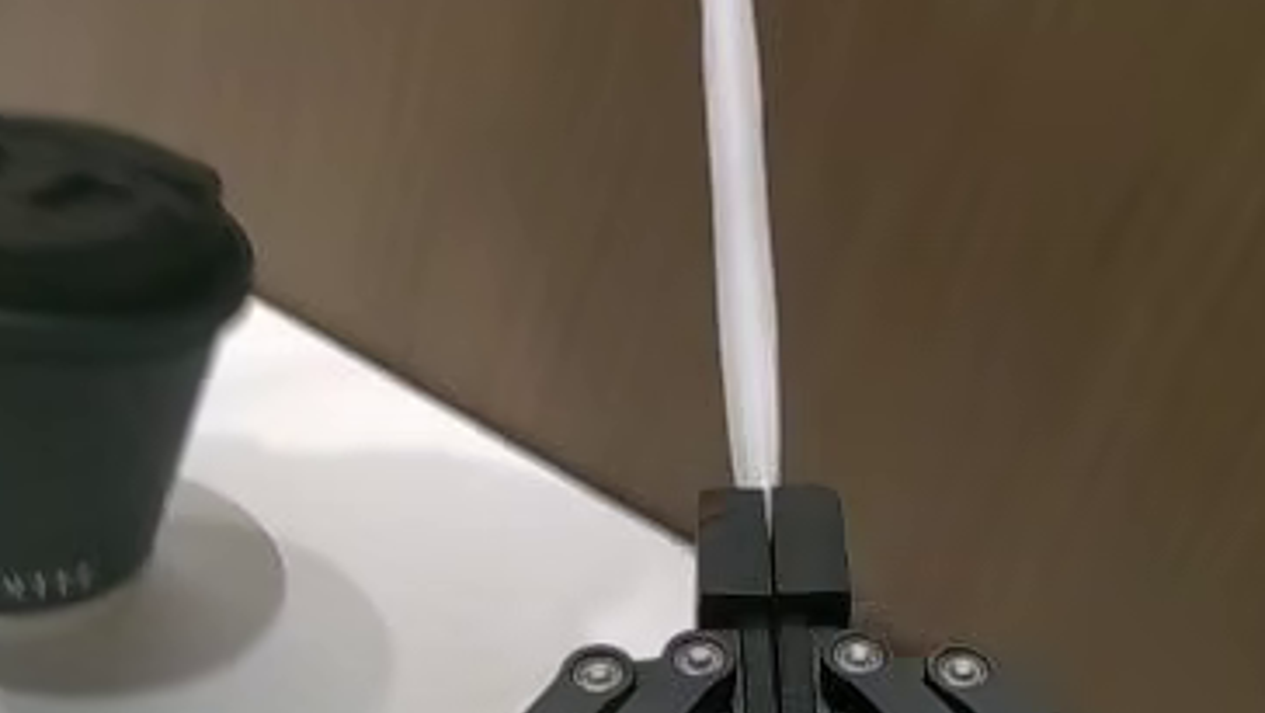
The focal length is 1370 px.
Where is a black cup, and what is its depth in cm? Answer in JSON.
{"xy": [33, 279], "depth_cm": 27.5}
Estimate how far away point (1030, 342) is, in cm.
37.7
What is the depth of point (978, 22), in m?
0.364
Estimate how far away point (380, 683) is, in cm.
35.2
